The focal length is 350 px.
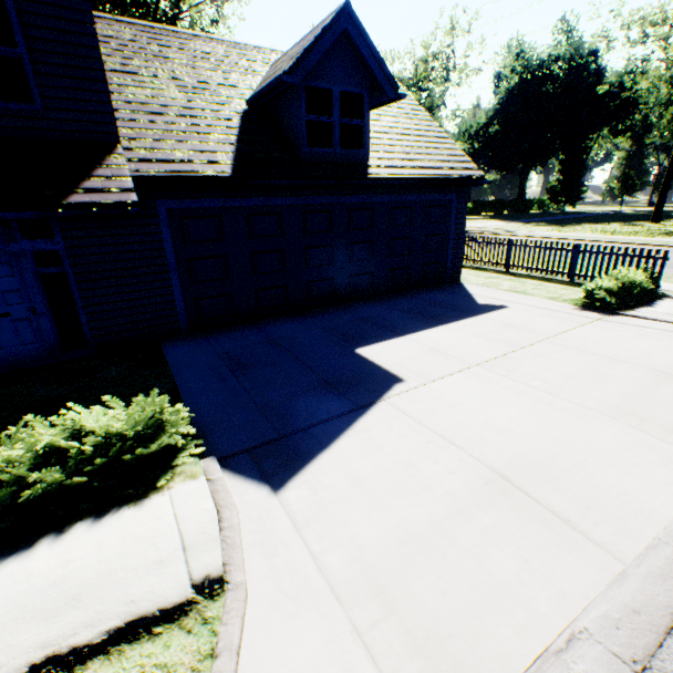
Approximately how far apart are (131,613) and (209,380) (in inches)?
154

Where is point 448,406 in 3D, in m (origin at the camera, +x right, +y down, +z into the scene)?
(1.64, 1.02, 5.16)

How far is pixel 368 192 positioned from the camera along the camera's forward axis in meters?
9.89

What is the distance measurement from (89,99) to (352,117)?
599 centimetres

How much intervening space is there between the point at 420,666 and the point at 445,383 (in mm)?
3996

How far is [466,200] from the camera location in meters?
12.0

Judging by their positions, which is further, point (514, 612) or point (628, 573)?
point (628, 573)

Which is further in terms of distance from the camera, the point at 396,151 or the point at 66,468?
the point at 396,151

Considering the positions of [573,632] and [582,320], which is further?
[582,320]

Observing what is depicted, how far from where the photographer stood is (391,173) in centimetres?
994

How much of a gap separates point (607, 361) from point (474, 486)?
4460 mm

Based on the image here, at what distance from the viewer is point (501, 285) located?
12.2 metres

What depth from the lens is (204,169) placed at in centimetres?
753

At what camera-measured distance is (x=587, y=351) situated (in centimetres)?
679

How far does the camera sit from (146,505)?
3564mm

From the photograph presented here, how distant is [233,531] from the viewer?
323cm

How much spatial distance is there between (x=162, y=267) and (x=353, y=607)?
7367 mm

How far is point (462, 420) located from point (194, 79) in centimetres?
1076

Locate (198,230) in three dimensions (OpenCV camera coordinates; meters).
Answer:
(-3.10, -2.39, 7.98)

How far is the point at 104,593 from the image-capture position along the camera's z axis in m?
2.76

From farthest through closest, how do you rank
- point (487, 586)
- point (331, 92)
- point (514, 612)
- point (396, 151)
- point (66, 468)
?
point (396, 151) > point (331, 92) > point (66, 468) > point (487, 586) > point (514, 612)

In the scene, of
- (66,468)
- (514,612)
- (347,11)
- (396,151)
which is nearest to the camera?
(514,612)

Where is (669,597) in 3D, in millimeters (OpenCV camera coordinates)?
(2500, 1956, 2657)
